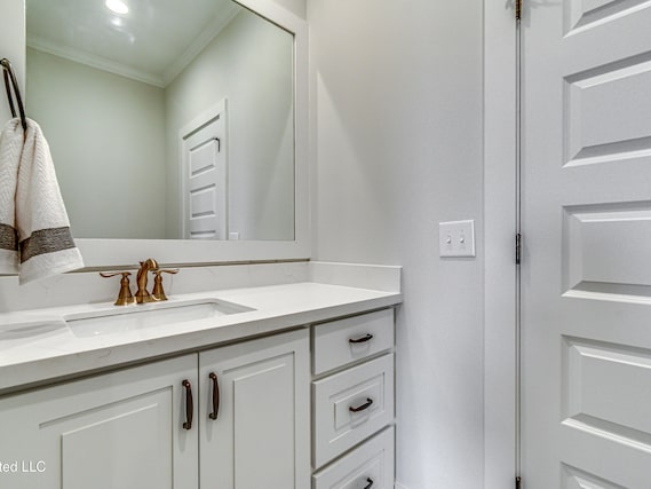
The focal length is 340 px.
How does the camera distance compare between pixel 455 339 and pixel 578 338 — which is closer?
pixel 578 338

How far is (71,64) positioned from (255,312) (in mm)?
948

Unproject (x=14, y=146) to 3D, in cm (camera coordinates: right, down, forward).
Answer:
(-65, -20, 68)

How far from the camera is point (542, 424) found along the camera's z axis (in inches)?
38.2

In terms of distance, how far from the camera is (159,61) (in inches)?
47.0

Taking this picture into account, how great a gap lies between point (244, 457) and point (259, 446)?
1.7 inches

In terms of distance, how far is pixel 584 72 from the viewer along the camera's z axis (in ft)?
2.96

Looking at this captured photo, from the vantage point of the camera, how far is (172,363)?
70cm

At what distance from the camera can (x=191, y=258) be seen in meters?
1.25

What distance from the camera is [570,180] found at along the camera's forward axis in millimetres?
919

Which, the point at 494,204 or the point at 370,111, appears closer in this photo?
the point at 494,204

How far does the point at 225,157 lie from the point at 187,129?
0.60 ft

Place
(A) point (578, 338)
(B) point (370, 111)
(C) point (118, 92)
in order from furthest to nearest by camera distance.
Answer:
(B) point (370, 111) → (C) point (118, 92) → (A) point (578, 338)

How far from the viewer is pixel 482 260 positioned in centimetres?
107

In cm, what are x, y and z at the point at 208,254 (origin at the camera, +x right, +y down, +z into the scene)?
(-45, 4, 129)

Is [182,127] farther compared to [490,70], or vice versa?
[182,127]

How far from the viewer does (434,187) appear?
1176 millimetres

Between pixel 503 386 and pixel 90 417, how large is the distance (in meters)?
1.04

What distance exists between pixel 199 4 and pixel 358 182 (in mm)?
931

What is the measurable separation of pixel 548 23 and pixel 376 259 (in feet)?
2.84

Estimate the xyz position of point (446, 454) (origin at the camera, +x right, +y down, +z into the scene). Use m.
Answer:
(0.40, 0.69, 1.15)

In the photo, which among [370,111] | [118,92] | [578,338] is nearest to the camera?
[578,338]

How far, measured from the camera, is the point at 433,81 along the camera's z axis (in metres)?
1.18
